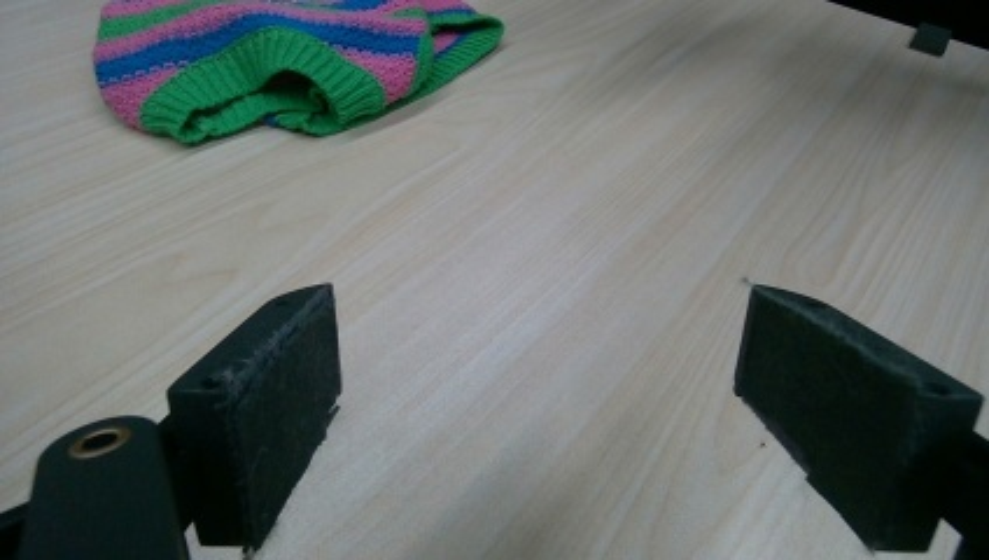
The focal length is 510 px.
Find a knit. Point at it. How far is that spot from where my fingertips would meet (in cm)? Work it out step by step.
Where the fingertips would meet: at (537, 313), depth ≈ 11.4 cm
Knit: at (215, 66), depth ≈ 23.4 cm
Ahead = object depth - fingertip depth = 23.4 - 11.4 = 12.0 cm
Right of the fingertips ≈ -14.0 cm
Down from the fingertips ≈ -10.7 cm
Straight-line distance = √(ahead² + right² + down²) = √(12.0² + (-14.0)² + (-10.7)²) = 21.3 cm
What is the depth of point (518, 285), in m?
0.189
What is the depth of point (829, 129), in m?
0.267
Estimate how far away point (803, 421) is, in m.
0.077
